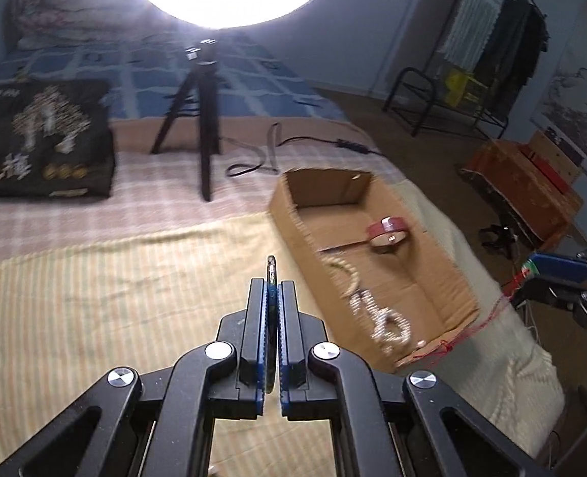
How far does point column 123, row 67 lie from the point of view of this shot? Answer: Its depth is about 641 millimeters.
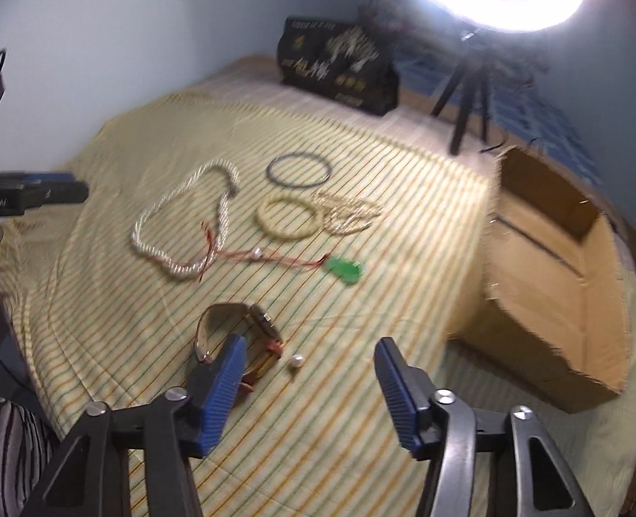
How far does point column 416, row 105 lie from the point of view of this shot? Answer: Its depth is about 457 millimeters.
